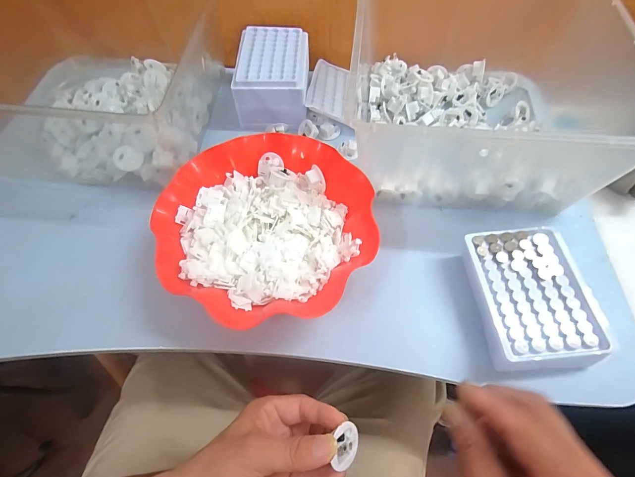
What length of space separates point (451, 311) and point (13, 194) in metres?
0.535

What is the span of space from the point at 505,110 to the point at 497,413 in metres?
0.441

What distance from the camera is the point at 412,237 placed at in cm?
40.0

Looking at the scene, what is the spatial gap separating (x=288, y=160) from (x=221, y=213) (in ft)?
0.345

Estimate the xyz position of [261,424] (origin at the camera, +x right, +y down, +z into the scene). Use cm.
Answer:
(-4.6, 15.1, 27.4)

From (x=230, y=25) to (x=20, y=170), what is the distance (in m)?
0.354

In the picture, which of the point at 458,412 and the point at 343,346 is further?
the point at 343,346

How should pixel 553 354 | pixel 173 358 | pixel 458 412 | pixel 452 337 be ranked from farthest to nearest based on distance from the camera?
pixel 173 358 → pixel 452 337 → pixel 553 354 → pixel 458 412

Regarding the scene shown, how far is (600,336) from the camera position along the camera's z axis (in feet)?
0.981

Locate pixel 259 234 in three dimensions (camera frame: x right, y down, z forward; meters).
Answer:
(-0.063, -0.005, 0.366)

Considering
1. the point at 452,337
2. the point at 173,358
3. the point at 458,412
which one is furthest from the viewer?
the point at 173,358

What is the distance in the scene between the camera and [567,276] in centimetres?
32.9

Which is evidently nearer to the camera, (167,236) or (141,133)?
(167,236)

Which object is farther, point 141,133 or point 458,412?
point 141,133

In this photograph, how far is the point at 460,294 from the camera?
14.32 inches

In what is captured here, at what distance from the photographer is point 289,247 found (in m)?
0.352

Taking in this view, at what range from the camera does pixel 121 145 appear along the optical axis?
1.354 feet

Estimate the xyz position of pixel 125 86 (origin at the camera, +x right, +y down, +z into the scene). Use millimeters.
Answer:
(-253, -200, 446)

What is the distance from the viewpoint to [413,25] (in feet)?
1.710

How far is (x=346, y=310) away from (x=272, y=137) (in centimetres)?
21.9

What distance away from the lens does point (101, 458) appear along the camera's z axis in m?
0.412

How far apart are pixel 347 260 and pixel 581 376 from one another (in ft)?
0.808

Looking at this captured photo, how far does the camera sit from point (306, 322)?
35.4cm
